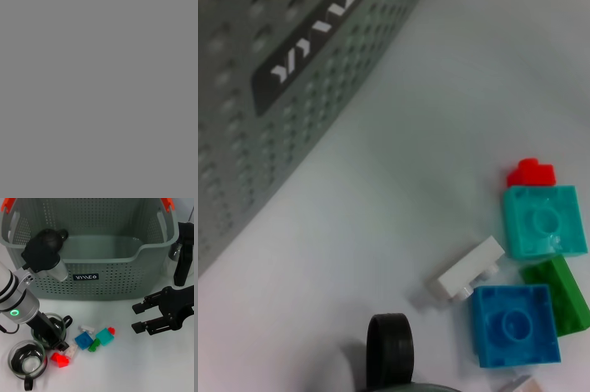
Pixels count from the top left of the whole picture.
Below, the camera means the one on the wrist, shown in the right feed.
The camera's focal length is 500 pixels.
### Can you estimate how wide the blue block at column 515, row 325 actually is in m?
0.034 metres

